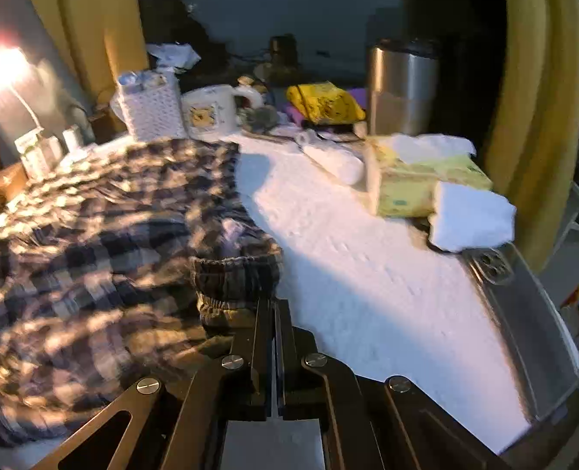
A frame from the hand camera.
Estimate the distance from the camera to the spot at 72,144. Approximately 404 millimeters.
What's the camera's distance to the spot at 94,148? The spot at 94,148 sits about 415 millimeters away.
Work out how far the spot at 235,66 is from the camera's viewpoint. 515 millimeters, roughly.
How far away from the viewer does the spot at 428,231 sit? Estimated at 228 millimeters.
